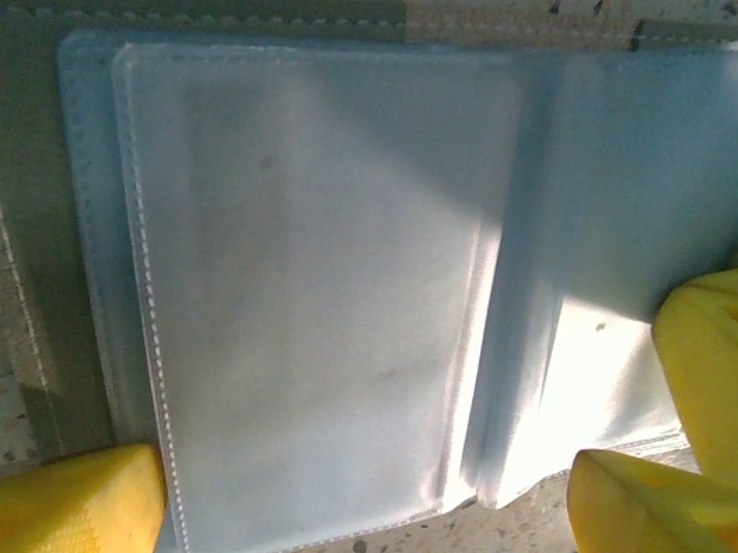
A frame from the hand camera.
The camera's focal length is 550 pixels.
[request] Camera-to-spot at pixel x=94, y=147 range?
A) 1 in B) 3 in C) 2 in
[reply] B
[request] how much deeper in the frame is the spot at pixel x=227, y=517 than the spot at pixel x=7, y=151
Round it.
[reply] 1 in
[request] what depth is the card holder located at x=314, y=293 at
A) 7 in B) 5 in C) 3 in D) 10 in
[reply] C
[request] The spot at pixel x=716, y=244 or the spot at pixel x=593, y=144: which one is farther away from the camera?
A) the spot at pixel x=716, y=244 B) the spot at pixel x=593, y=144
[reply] A
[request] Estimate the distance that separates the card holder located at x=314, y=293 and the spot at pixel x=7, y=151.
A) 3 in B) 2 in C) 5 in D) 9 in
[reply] B
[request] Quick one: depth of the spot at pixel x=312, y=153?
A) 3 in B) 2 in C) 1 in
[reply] A
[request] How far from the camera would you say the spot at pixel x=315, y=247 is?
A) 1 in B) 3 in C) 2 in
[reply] B
